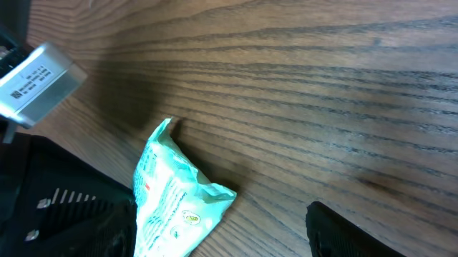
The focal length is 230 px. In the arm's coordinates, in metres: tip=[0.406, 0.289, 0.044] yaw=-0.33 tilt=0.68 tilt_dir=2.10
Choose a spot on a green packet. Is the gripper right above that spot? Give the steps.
Green packet: at (183, 203)
Spot straight below the gripper: (271, 185)
Offset right in the picture ≈ -0.045 m
Offset up in the picture ≈ -0.011 m
Picture right, in the arm's axes = (cos(yaw), sin(yaw)) = (cos(-0.33), sin(-0.33)) = (0.946, -0.324)
Picture up, in the arm's axes = (-sin(yaw), cos(yaw)) = (0.324, 0.946)
Move = offset right · picture right + offset up · picture up = -0.045 · (0.946, -0.324) + (-0.011) · (0.324, 0.946) = (-0.046, 0.004) m
Goal = tip + move = (0.406, 0.289) + (-0.046, 0.004) = (0.360, 0.293) m
Distance to move = √((-0.046)² + 0.004²) = 0.046 m
Lined up (within 0.02 m)? 0.046 ≥ 0.02, so no
